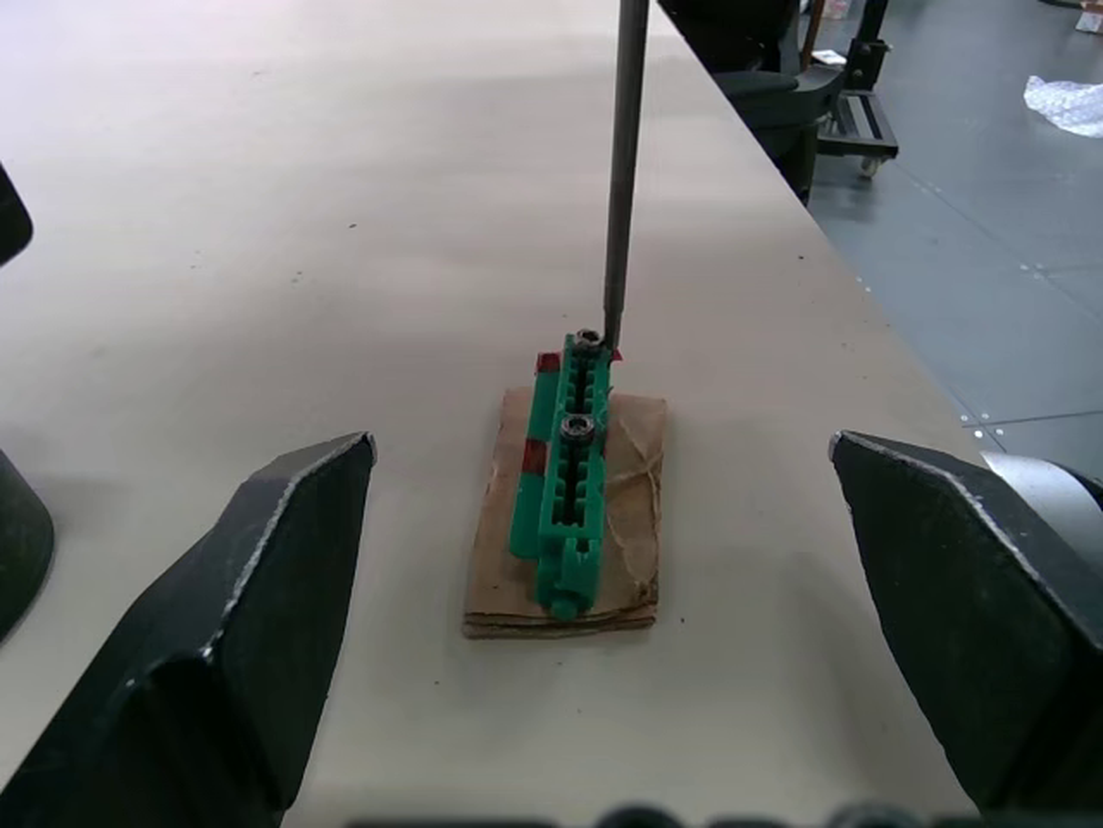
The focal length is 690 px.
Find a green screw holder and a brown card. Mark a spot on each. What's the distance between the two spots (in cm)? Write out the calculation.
Green screw holder: pixel (557, 530), depth ~ 9.2 cm
Brown card: pixel (504, 611), depth ~ 9.5 cm
Offset across the image ~ 1.4 cm
Depth offset = 9.5 - 9.2 = 0.3 cm
Distance = sqrt(offset across the image**2 + depth offset**2) = sqrt(1.4**2 + 0.3**2) = 1.4 cm
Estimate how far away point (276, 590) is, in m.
0.067
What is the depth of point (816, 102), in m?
0.766
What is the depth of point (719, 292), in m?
0.161
